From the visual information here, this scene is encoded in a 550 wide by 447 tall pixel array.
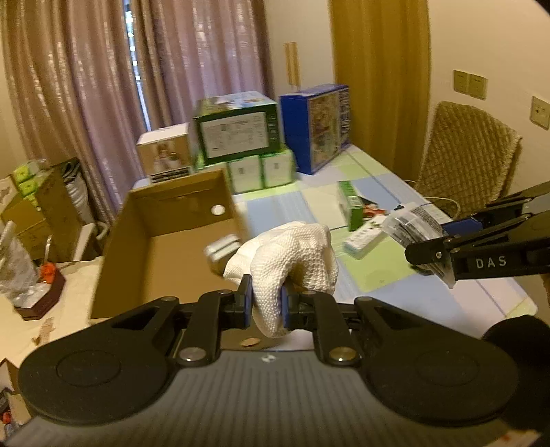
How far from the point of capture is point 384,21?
67.8 centimetres

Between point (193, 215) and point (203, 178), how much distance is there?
0.09m

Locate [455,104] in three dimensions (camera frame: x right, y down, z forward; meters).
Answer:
(0.746, -0.449, 0.742)

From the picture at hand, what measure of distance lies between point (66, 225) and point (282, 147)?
3.848 ft

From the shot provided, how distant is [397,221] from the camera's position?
0.20 metres

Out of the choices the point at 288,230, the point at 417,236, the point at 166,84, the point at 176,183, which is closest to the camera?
the point at 288,230

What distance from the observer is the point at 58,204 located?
98.8cm

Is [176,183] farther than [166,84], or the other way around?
[166,84]

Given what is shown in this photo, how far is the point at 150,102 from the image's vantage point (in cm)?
132.3

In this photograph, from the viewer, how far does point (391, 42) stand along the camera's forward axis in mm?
734

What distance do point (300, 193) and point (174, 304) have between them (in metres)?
0.59

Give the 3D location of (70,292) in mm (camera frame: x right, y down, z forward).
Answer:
(-785, 299, 766)

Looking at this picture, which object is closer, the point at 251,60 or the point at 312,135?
the point at 312,135

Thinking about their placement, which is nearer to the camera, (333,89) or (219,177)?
(219,177)

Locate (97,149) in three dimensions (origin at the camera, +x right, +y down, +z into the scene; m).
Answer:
(-1.128, -0.446, 1.377)

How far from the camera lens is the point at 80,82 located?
1104 mm

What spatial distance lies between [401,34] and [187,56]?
1174 millimetres

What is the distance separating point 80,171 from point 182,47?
3.295ft

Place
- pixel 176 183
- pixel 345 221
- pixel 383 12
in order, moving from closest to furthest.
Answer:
pixel 176 183, pixel 345 221, pixel 383 12

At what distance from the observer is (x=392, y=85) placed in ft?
2.75

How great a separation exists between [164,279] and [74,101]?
148.6 cm

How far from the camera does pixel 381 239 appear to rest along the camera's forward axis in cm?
47.8

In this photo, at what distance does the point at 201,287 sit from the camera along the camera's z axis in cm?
43.1
